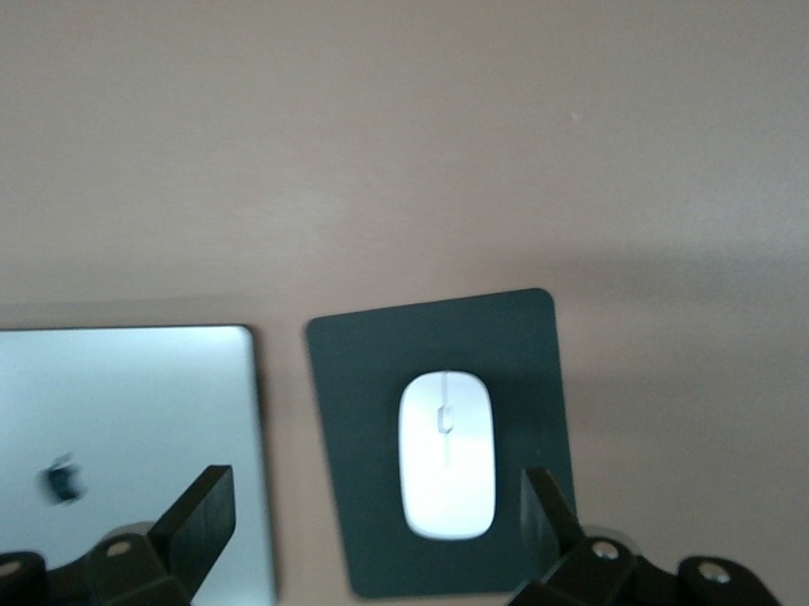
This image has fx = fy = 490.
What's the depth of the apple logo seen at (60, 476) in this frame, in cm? It's 34.7 cm away.
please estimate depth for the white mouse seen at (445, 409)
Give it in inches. 12.1 in from the camera.
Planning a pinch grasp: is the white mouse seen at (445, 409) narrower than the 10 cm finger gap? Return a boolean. true
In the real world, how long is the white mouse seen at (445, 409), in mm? 112 mm end to end.
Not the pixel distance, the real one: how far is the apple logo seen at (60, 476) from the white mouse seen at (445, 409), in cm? Around 28.1 cm.
